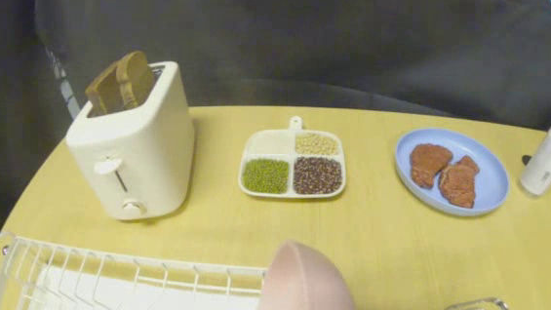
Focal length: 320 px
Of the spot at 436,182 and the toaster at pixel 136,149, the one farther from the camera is the spot at 436,182.
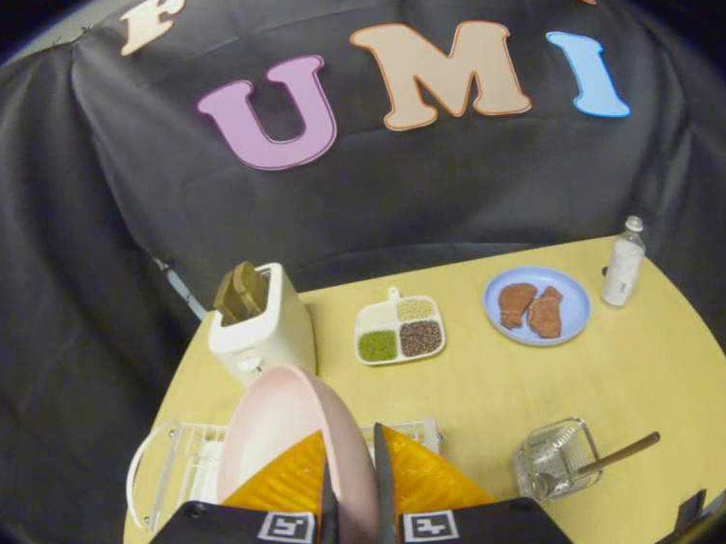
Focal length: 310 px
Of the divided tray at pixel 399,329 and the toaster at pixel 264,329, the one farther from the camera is the divided tray.
